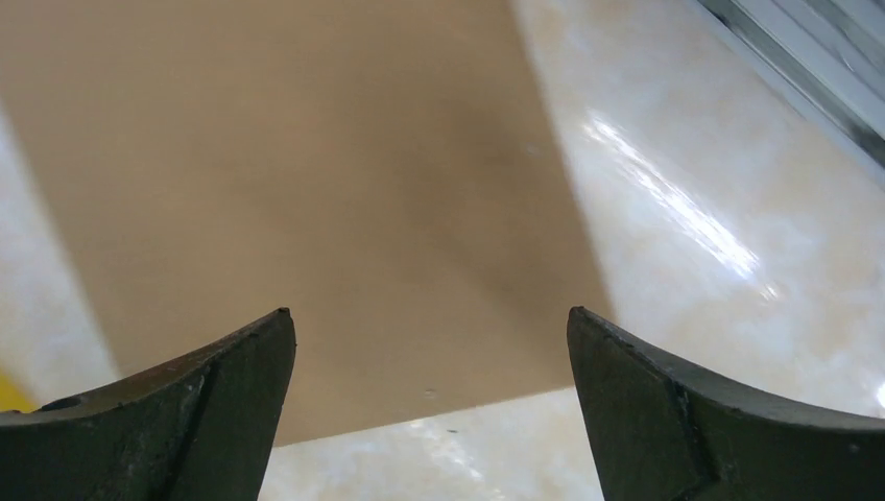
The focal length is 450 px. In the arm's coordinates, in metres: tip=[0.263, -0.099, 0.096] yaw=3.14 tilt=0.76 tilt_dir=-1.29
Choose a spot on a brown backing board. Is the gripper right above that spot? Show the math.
Brown backing board: at (293, 156)
Going straight down, the gripper lands at: (476, 270)
Gap right in the image ≈ -0.098 m
Gap up in the image ≈ 0.058 m
Image right, in the arm's axes = (cos(yaw), sin(yaw)) = (cos(3.14), sin(3.14)) = (-1.000, 0.002)
Image up, in the arm's axes = (-sin(yaw), cos(yaw)) = (-0.002, -1.000)
Move = gap right × image right + gap up × image up = -0.098 × (-1.000, 0.002) + 0.058 × (-0.002, -1.000) = (0.098, -0.058) m
Goal = tip + move = (0.263, -0.099) + (0.098, -0.058) = (0.361, -0.157) m
Distance to move = √(0.098² + (-0.058)²) = 0.114 m
Lined up (within 0.02 m)? 0.114 ≥ 0.02, so no
